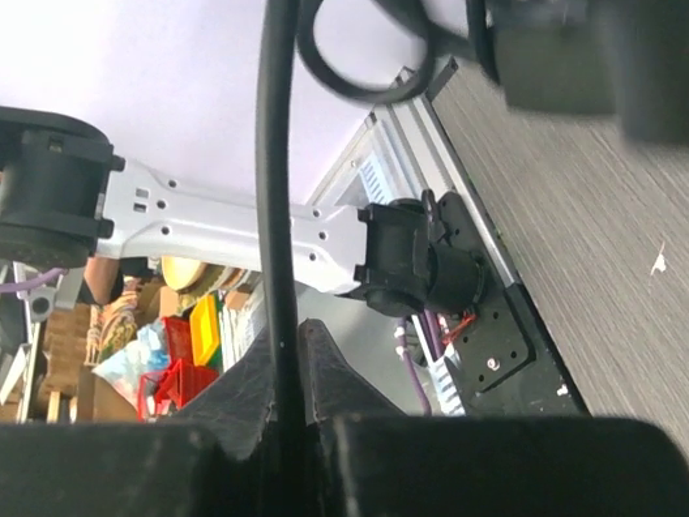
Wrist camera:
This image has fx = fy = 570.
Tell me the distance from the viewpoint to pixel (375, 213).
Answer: 45.9 centimetres
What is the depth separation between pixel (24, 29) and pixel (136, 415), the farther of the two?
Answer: 276.5 centimetres
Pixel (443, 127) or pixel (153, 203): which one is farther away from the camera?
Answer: pixel (443, 127)
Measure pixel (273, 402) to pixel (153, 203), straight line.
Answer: 35.0 centimetres
